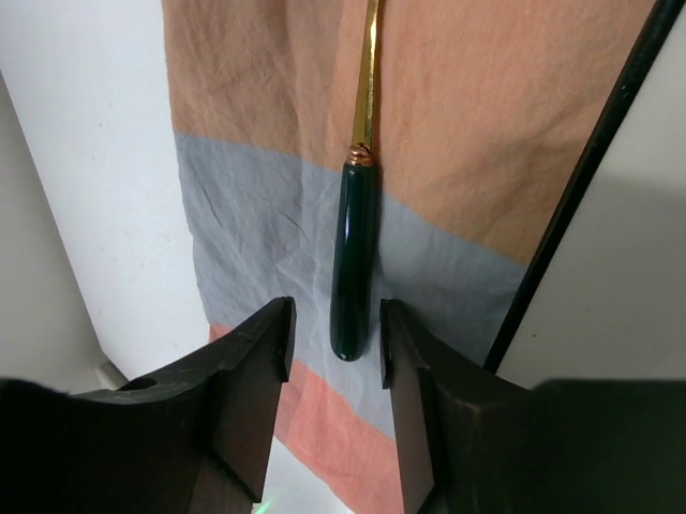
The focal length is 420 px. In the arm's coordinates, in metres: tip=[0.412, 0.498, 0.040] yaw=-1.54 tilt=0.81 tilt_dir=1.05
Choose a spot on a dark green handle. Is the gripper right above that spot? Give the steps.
Dark green handle: pixel (354, 257)
Spot straight below the gripper: (338, 306)
Offset right in the picture ≈ 0.008 m
Offset up in the picture ≈ 0.023 m
Picture right, in the arm's axes = (cos(yaw), sin(yaw)) = (cos(-1.54), sin(-1.54)) = (0.031, -1.000)
Picture up, in the arm's axes = (-sin(yaw), cos(yaw)) = (1.000, 0.031)
Move = offset right × picture right + offset up × picture up = 0.008 × (0.031, -1.000) + 0.023 × (1.000, 0.031) = (0.023, -0.007) m
New position = tip + move = (0.412, 0.498) + (0.023, -0.007) = (0.435, 0.491) m
Length of the move = √(0.023² + (-0.007)²) = 0.024 m
Lined up (within 0.02 m)? 0.024 ≥ 0.02, so no
